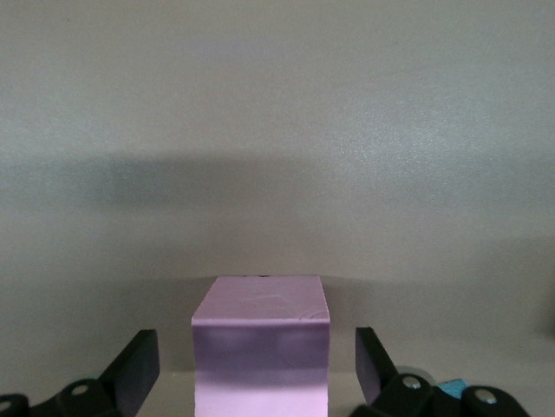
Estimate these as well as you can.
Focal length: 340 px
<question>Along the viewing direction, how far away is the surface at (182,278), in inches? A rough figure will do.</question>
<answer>About 8 in.</answer>
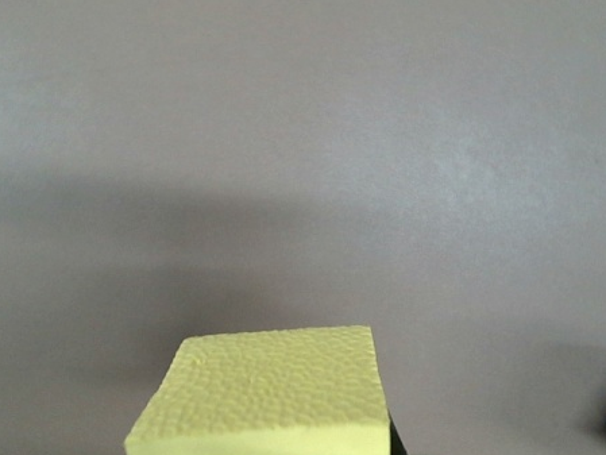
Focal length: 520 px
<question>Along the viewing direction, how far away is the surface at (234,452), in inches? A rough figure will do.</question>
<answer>About 4 in.</answer>
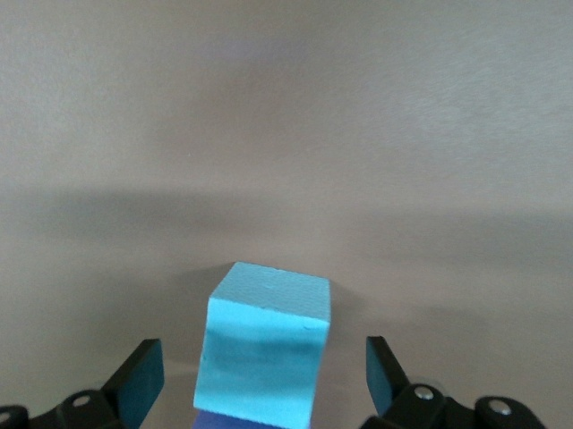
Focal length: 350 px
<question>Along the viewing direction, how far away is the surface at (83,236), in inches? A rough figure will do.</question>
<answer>About 9 in.</answer>
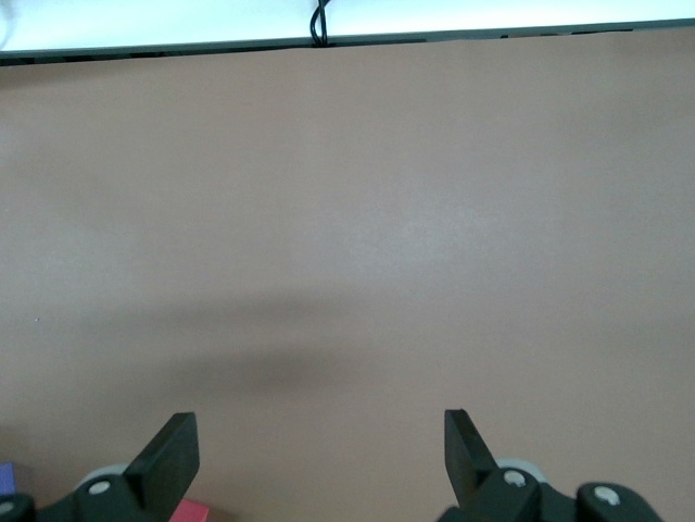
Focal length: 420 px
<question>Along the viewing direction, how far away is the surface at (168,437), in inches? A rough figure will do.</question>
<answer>About 5 in.</answer>
